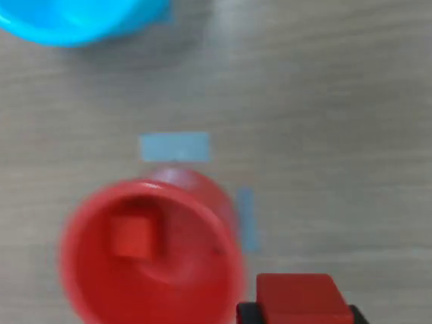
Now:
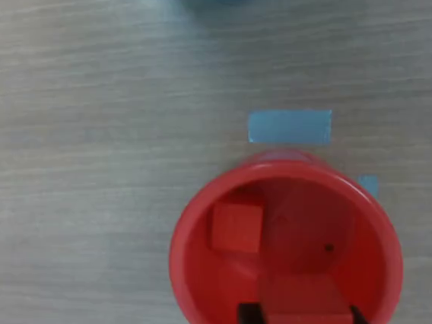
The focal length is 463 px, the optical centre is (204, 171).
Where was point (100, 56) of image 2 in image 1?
[9, 91]
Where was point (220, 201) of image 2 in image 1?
[112, 214]
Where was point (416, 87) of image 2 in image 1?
[274, 111]
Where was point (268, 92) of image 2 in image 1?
[155, 118]
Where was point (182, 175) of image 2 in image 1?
[89, 191]
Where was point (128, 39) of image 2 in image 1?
[32, 76]
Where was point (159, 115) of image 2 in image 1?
[64, 140]
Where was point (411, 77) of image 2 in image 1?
[270, 104]
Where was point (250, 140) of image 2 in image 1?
[144, 159]
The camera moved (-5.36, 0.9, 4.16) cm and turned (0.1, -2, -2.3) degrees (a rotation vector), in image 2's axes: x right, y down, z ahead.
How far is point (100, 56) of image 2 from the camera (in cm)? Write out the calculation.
In image 1: (9, 91)
Lens distortion: small
Corrected for the turn = (9, 91) rotated by (-0.1, 2, 2.3) degrees = (31, 86)
Shift in x = 31 − 100 = -69 px
Pixels from centre = 31 − 204 = -173 px
Depth = (focal length × move right − pixels from centre × move ahead) ÷ shift = (463 × (-5.36) − (-173) × 4.16) ÷ (-69) = (-2481.68 − (-719.68)) ÷ (-69) = -1762 ÷ (-69) = 25.5 cm
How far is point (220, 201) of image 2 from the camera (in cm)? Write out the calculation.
In image 1: (112, 214)
Lens distortion: small
Corrected for the turn = (112, 214) rotated by (-0.1, 2, 2.3) degrees = (127, 211)
Shift in x = 127 − 220 = -93 px
Pixels from centre = 127 − 204 = -77 px
Depth = (focal length × move right − pixels from centre × move ahead) ÷ shift = (463 × (-5.36) − (-77) × 4.16) ÷ (-93) = (-2481.68 − (-320.32)) ÷ (-93) = -2161.36 ÷ (-93) = 23.2 cm
